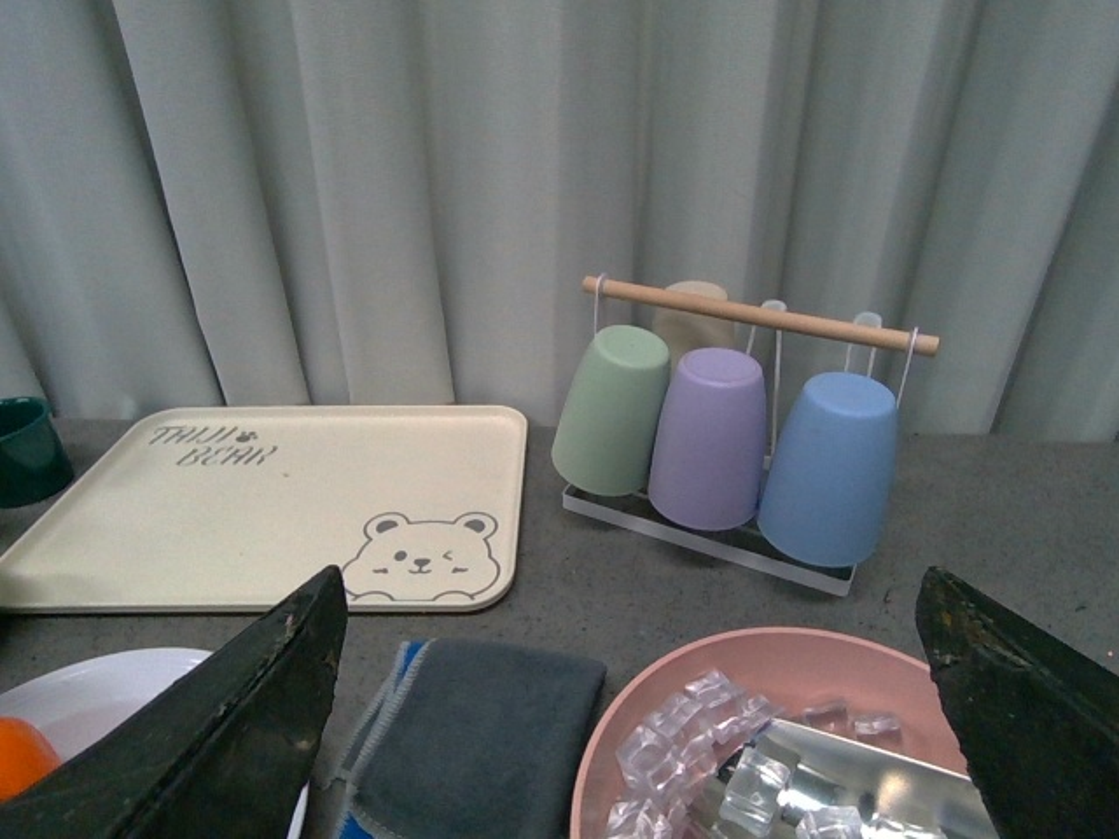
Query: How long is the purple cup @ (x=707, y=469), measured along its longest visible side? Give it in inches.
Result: Roughly 4.7 in
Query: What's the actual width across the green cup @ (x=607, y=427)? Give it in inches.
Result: Roughly 2.5 in
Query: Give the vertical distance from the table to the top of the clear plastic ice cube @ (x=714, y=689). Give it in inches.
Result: Roughly 3.4 in
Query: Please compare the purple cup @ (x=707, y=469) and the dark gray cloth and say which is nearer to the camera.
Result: The dark gray cloth
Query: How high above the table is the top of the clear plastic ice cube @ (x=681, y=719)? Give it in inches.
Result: Roughly 3.3 in
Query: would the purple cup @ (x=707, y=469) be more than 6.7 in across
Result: No
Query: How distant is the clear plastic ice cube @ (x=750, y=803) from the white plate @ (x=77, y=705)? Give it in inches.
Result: Roughly 15.0 in
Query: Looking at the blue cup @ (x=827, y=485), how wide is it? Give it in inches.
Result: Roughly 2.7 in
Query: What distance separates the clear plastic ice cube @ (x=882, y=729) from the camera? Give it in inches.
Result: Roughly 12.4 in
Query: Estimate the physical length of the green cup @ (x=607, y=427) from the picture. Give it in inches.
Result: Roughly 4.8 in
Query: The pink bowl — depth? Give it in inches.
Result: Roughly 13.2 in
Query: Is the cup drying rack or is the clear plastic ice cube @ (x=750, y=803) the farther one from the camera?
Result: The cup drying rack
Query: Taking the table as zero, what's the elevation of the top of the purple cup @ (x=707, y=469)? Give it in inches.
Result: Roughly 6.5 in
